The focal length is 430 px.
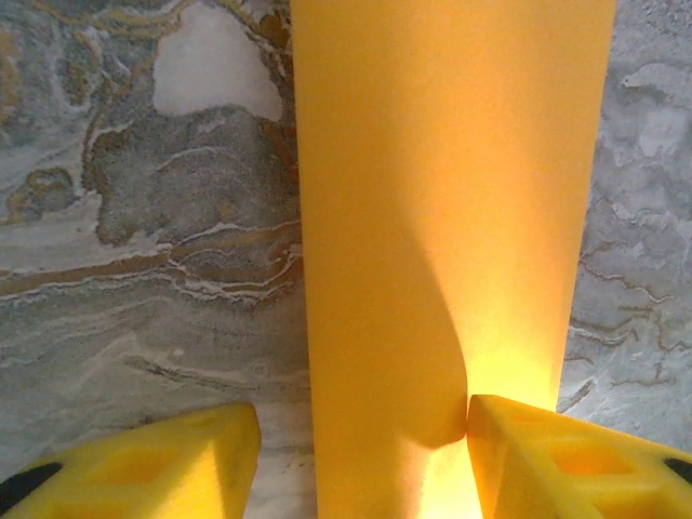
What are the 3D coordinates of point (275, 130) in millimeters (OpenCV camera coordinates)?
(-14, -24, 78)

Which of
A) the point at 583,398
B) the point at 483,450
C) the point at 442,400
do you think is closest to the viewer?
the point at 483,450

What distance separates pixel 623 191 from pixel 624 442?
0.292 ft

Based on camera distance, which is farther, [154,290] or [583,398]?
[583,398]

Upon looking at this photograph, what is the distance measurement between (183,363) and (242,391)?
14mm

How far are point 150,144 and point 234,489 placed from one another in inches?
2.59

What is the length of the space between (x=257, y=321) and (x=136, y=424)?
30 mm

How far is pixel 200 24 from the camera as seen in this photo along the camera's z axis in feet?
0.225

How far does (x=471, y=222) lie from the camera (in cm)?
9.7

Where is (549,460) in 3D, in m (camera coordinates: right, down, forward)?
(0.030, 0.030, 0.064)

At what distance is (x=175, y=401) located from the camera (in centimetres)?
8.3

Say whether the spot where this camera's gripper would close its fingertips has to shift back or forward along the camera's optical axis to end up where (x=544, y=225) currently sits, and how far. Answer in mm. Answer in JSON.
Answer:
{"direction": "forward", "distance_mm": 19}

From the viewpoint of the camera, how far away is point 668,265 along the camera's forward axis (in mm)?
152

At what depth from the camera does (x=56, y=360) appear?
0.236ft

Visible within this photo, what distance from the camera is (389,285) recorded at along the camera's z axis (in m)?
0.091

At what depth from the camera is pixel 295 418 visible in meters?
0.097

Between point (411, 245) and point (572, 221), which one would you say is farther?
point (572, 221)

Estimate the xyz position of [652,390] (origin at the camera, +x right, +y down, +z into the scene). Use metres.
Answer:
(0.124, 0.054, 0.172)

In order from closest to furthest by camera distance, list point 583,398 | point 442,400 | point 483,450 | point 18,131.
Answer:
point 18,131, point 483,450, point 442,400, point 583,398

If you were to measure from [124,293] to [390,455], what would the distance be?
0.070 meters

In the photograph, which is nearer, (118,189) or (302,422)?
(118,189)

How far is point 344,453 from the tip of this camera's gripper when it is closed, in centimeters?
1.5

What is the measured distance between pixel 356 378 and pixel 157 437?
0.138ft

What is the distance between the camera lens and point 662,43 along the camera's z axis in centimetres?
11.9

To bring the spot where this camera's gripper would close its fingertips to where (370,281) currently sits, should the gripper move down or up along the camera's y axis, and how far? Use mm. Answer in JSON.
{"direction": "up", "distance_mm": 30}

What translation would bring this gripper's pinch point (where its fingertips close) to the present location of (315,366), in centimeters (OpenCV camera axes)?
(-0.9, -1.2, 0.1)

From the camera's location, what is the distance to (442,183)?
0.090 meters
